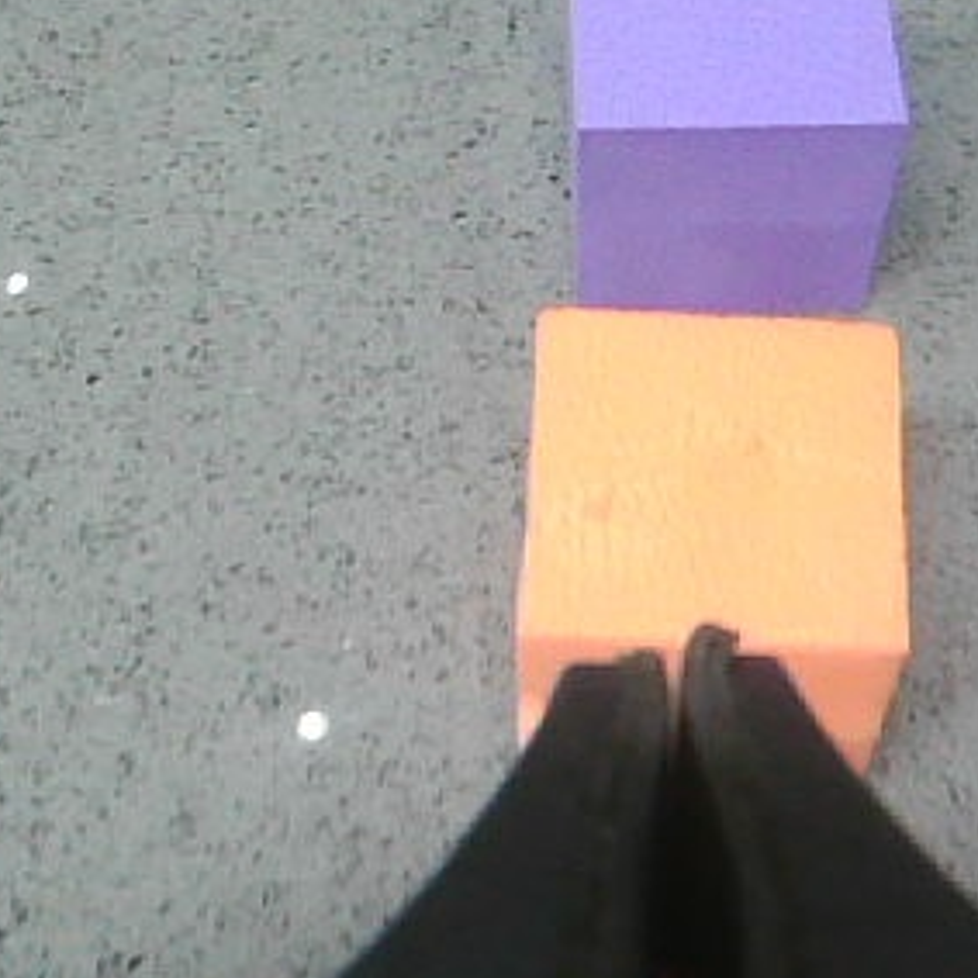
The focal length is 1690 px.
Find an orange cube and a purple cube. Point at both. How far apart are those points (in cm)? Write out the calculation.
Orange cube: at (717, 457), depth ≈ 26.5 cm
Purple cube: at (730, 50), depth ≈ 31.4 cm
Gap across the image ≈ 7.4 cm
Depth gap = 31.4 − 26.5 = 4.9 cm
Total distance = √(gap across the image² + depth gap²) = √(7.4² + 4.9²) = 8.9 cm
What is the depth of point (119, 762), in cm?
29.8
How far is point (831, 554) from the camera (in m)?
0.257
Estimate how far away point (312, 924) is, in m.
0.284
